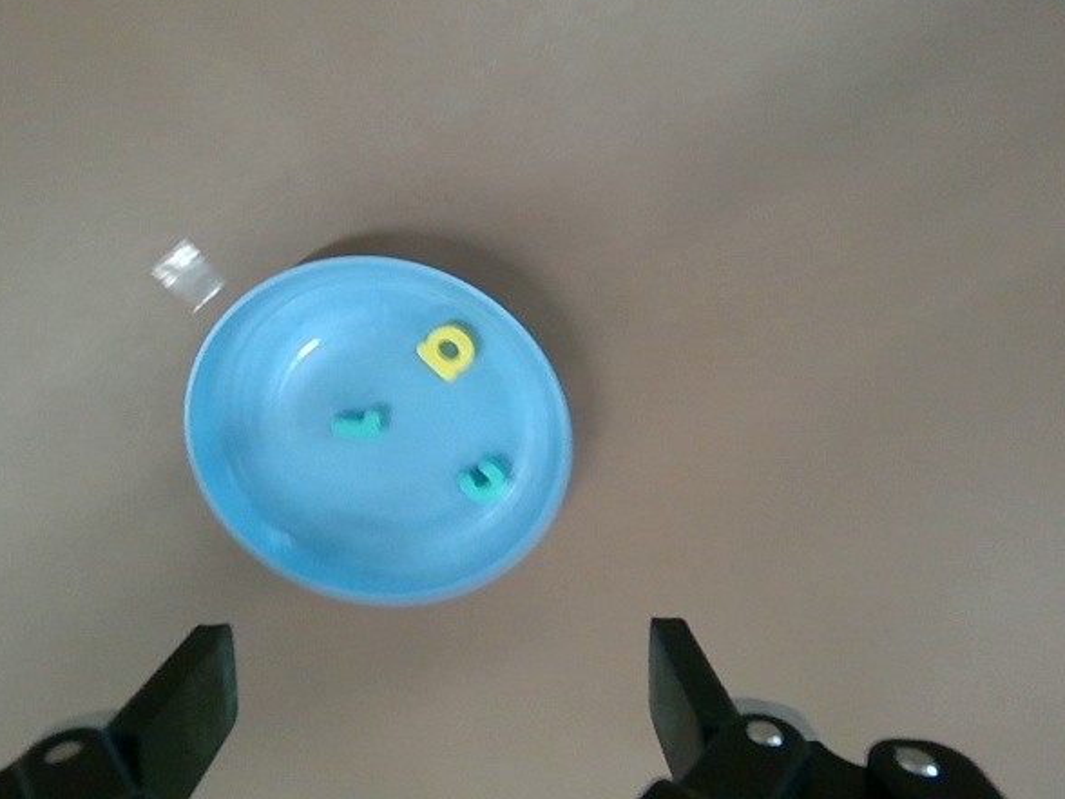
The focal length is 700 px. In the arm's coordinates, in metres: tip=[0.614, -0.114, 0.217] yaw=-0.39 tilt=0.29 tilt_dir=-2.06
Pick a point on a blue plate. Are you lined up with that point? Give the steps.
Blue plate: at (268, 473)
Spot straight below the gripper: (481, 345)
Gap right in the image ≈ -0.117 m
Gap up in the image ≈ -0.072 m
Image right, in the arm's axes = (cos(yaw), sin(yaw)) = (cos(-0.39), sin(-0.39)) = (0.925, -0.380)
Image up, in the arm's axes = (-sin(yaw), cos(yaw)) = (0.380, 0.925)
Move = gap right × image right + gap up × image up = -0.117 × (0.925, -0.380) + (-0.072) × (0.380, 0.925) = (-0.136, -0.022) m
Goal = tip + move = (0.614, -0.114) + (-0.136, -0.022) = (0.478, -0.136) m
Distance to move = √((-0.136)² + (-0.022)²) = 0.138 m
Lined up (within 0.02 m)? 0.138 ≥ 0.02, so no
